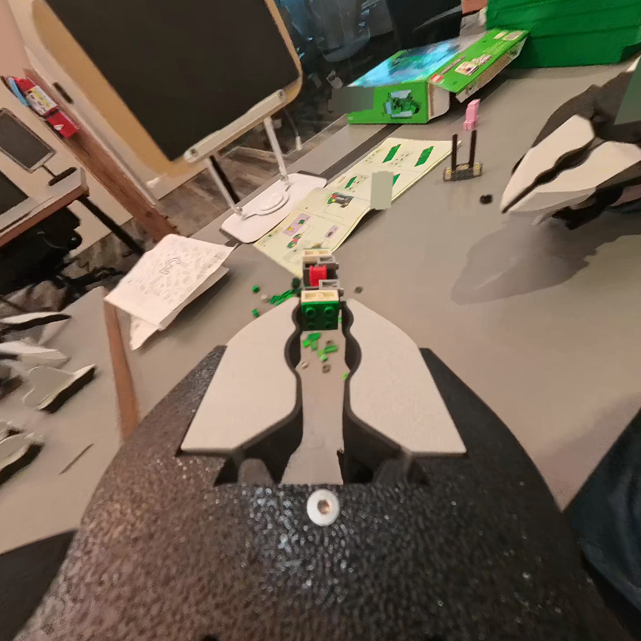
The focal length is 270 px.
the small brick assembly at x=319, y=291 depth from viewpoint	0.120 m
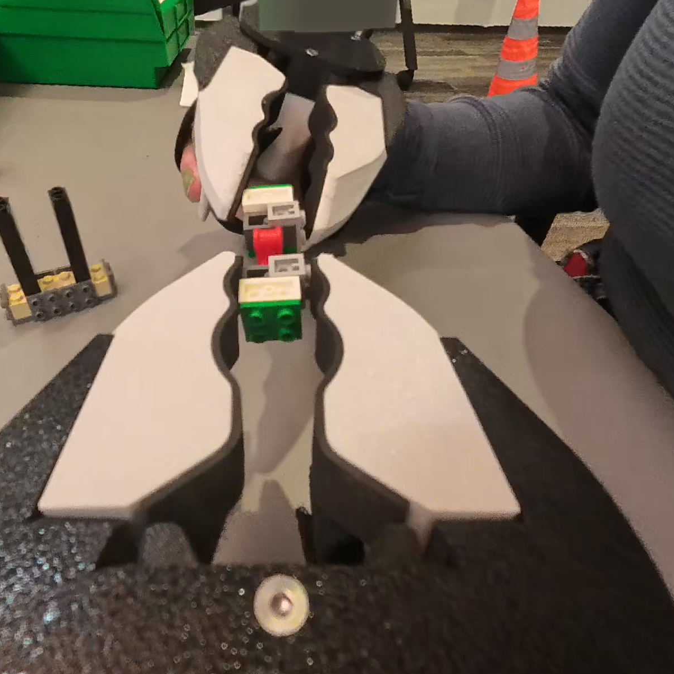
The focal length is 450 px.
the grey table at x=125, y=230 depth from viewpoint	0.275 m
